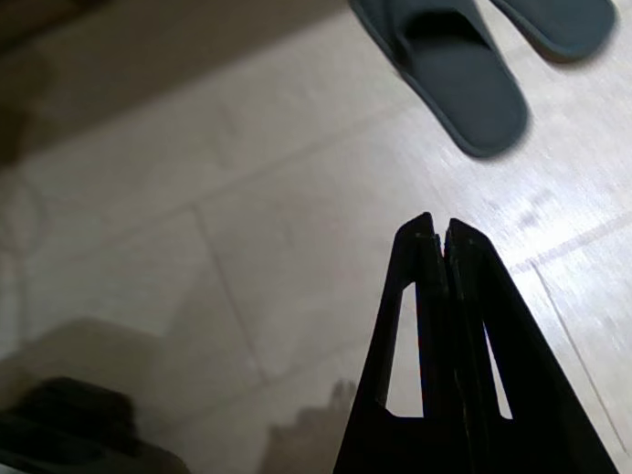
Query: In three-dimensional space, how far apart are the point at (178, 389) and the point at (371, 13)?
[A] 0.424 m
[B] 0.248 m
[C] 0.145 m
Result: [A] 0.424 m
Query: In three-dimensional space, how far apart are the point at (312, 443) and the point at (514, 70)?
[A] 0.104 m
[B] 0.209 m
[C] 0.418 m
[D] 0.052 m
Result: [C] 0.418 m
Query: In three-dimensional space, how far apart are the point at (193, 161) and the point at (617, 48)?
[A] 0.931 m
[B] 0.447 m
[C] 1.942 m
Result: [B] 0.447 m
Query: For this image, determine the depth of the point at (193, 161).
[A] 4.051 m
[B] 0.634 m
[C] 2.183 m
[D] 1.177 m
Result: [B] 0.634 m
